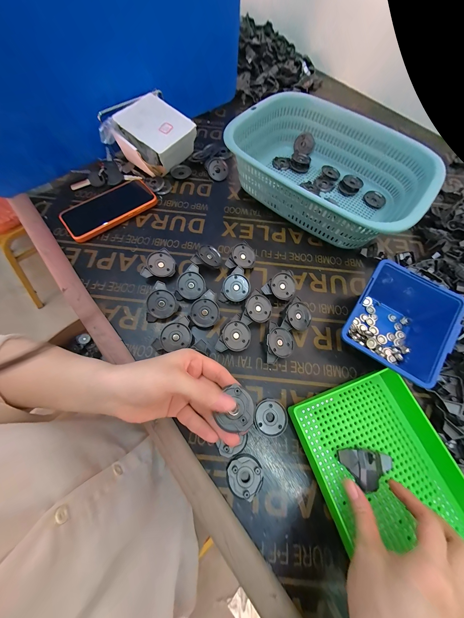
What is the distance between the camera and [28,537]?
0.158 meters

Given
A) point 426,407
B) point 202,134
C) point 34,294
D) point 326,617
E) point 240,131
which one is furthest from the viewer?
point 34,294

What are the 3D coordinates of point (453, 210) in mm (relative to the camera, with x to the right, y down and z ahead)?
(448, -199, 415)

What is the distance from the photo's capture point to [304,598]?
0.682ft

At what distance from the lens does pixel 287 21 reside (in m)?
0.589

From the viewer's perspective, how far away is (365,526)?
191 mm

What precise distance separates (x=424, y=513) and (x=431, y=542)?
0.089ft

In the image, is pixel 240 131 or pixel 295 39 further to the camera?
pixel 295 39

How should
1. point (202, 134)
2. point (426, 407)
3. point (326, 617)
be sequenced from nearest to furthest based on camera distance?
1. point (326, 617)
2. point (426, 407)
3. point (202, 134)

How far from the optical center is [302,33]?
61.3 centimetres

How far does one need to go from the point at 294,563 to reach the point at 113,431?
10.99 inches

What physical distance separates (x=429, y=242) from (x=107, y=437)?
0.647m

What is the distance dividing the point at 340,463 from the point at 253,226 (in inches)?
15.24

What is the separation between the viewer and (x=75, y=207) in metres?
0.385

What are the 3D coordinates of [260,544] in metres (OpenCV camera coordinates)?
(0.031, 0.254, 0.221)

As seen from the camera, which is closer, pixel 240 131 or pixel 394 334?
pixel 394 334

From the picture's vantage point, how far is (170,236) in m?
0.382

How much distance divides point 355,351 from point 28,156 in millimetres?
631

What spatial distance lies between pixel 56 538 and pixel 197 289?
0.933 feet

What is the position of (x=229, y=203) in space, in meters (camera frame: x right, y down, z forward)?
(-0.005, -0.215, 0.419)

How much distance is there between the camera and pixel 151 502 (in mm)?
276

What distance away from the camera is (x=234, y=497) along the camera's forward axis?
0.236m

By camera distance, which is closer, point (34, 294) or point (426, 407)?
point (426, 407)
